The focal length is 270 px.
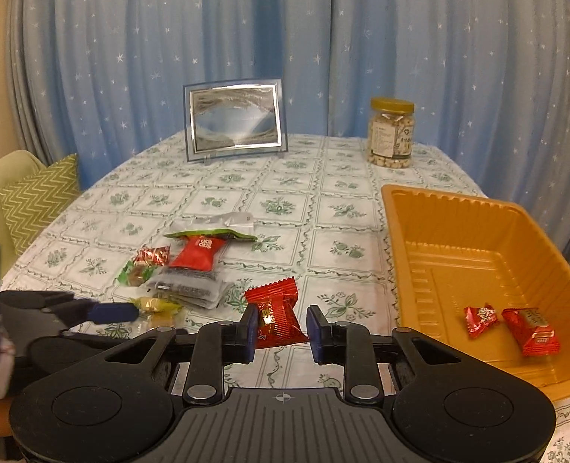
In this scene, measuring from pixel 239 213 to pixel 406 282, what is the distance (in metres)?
0.236

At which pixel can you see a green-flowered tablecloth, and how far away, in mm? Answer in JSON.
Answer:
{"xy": [283, 218], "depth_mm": 383}

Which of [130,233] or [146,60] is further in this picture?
[146,60]

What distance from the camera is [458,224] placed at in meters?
0.305

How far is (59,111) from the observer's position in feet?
2.874

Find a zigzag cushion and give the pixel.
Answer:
(37, 195)

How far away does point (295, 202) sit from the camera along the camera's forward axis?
1.361 ft

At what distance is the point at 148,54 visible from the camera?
72.8 centimetres

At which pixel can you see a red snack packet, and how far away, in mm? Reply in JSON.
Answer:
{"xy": [277, 314], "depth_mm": 132}

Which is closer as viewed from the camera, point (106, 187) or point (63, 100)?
point (106, 187)

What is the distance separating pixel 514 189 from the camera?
69.0 centimetres

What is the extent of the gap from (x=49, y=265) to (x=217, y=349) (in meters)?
0.395

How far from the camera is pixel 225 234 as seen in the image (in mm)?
327

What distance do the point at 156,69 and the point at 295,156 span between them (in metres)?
0.617

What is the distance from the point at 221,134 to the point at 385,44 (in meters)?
0.556

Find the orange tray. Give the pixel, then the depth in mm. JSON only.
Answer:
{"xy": [414, 225], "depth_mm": 318}

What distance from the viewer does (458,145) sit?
77.7cm

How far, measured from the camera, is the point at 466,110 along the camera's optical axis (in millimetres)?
703

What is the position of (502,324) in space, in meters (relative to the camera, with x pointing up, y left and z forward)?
(-0.090, -0.219, 0.205)

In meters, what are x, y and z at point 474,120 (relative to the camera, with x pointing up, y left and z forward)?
(0.374, -0.619, 0.711)

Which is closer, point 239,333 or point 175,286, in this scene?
point 239,333
